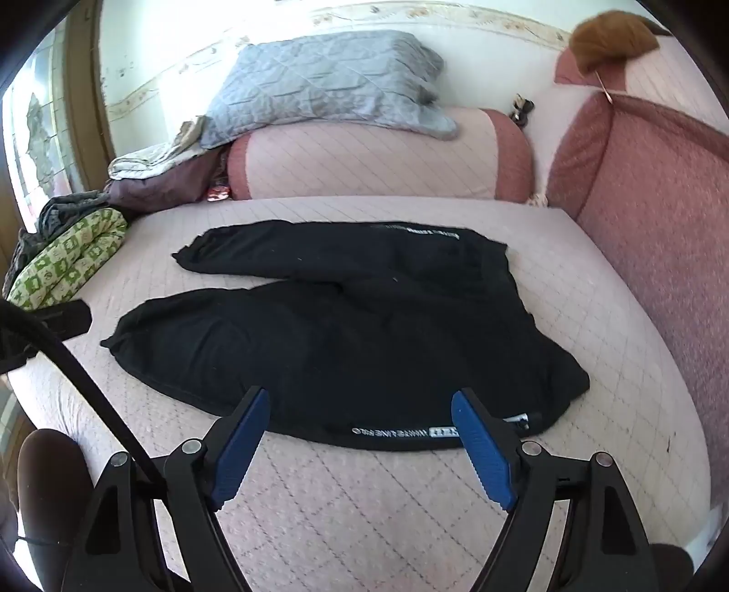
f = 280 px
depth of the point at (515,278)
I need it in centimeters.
33.0 cm, roughly.
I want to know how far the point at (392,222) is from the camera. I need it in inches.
Close to 16.2 in.
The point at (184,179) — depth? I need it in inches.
That's 22.7 in.
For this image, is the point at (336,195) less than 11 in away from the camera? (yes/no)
No.
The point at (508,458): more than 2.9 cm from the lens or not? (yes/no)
Yes.
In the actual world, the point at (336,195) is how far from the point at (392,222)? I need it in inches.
10.5 in or so.
